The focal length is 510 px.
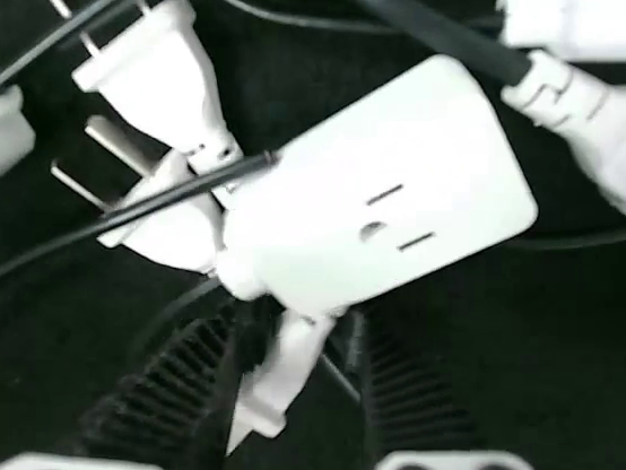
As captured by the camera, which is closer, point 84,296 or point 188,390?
point 188,390

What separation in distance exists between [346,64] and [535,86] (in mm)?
33

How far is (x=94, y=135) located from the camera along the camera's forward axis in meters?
0.10

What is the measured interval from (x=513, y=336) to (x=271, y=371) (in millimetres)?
55

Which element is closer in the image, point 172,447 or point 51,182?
point 172,447

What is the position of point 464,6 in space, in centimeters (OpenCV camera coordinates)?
(2.7, -4.0, 9.1)

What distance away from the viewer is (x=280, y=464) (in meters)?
0.14

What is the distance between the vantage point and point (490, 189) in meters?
0.08

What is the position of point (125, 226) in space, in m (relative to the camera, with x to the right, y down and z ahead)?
(-0.036, -0.002, 0.099)

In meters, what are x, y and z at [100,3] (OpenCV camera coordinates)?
(-0.035, -0.038, 0.085)

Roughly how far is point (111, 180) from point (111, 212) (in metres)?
0.01

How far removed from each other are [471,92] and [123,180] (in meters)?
0.07

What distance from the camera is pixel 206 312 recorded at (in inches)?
4.71

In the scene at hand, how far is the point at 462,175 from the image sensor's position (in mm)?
81

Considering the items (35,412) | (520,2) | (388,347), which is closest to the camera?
(520,2)

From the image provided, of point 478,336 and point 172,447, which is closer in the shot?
point 172,447

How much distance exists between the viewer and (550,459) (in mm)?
131

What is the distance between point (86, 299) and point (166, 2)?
7.1 cm

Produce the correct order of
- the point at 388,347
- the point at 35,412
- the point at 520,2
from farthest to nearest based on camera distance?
the point at 35,412 > the point at 388,347 > the point at 520,2

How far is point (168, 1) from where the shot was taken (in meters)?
0.09

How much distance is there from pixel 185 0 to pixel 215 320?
2.50 inches

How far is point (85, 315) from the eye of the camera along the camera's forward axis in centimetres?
12.2

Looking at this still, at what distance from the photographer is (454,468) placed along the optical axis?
0.243ft
